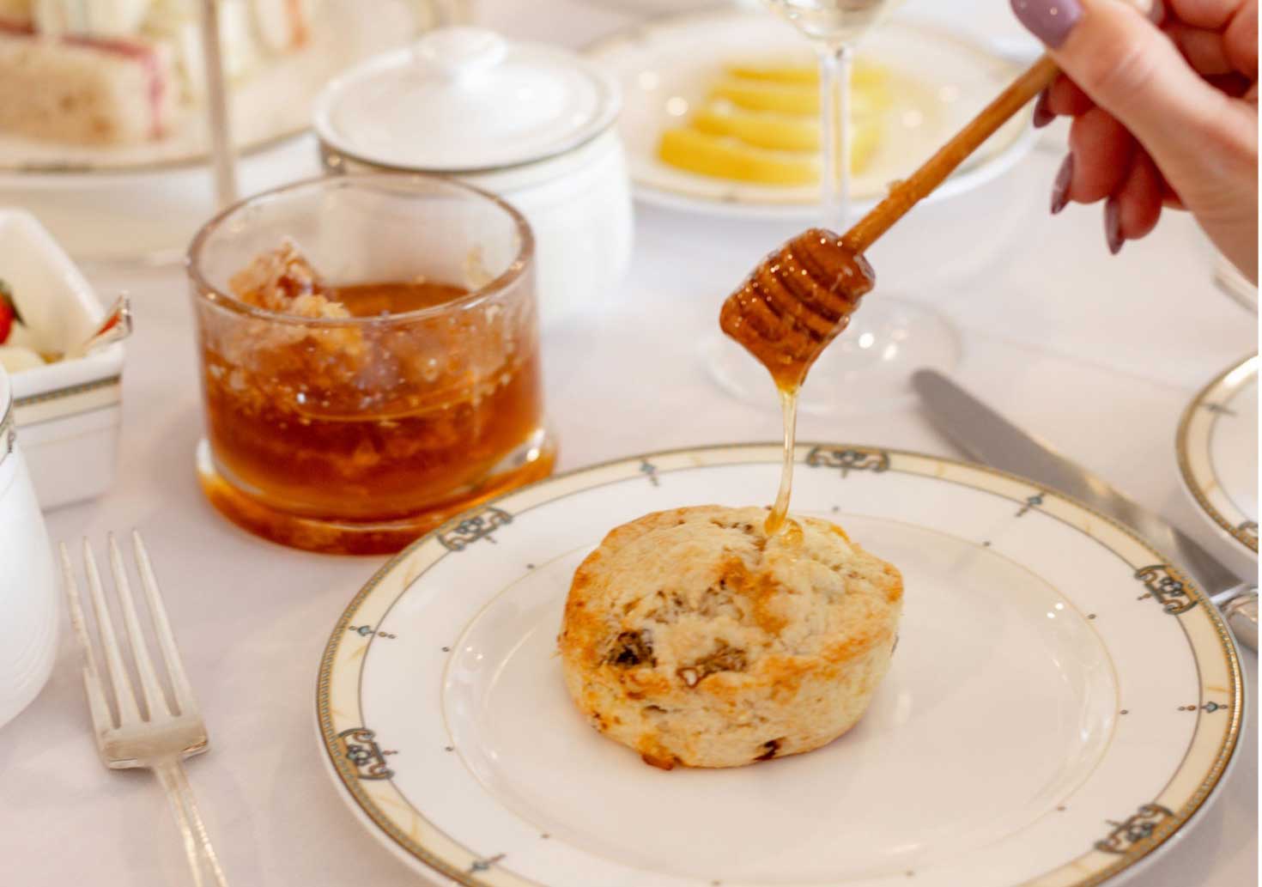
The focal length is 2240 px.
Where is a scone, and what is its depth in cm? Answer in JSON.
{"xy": [727, 634], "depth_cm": 46.8}
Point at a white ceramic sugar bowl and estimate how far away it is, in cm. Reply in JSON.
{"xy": [500, 144], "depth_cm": 60.1}
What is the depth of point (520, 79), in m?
0.62
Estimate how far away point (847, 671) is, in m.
0.47
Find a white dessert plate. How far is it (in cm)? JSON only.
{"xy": [731, 37], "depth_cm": 79.3}
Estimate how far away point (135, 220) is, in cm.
71.3
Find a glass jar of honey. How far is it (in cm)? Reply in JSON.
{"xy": [367, 357], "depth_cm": 53.1}
